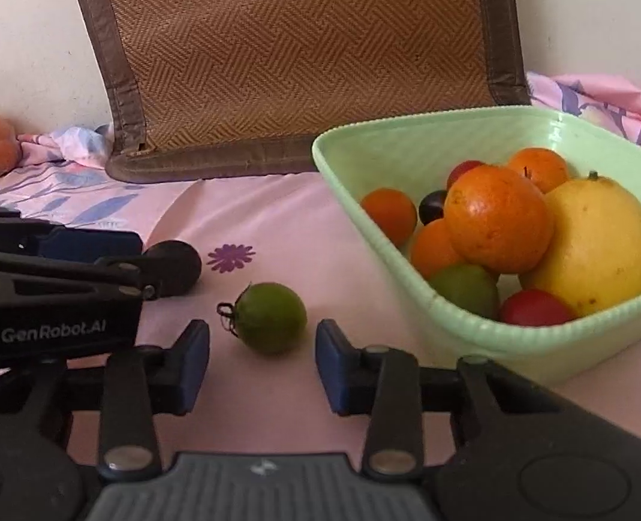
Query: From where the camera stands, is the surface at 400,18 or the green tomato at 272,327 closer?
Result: That's the green tomato at 272,327.
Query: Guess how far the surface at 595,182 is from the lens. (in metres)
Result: Maybe 0.145 metres.
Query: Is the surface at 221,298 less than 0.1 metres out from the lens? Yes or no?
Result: no
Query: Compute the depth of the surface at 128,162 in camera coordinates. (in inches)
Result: Close to 14.0 inches.
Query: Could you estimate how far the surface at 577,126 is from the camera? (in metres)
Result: Maybe 0.235 metres.
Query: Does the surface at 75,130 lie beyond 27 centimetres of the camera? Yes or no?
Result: yes
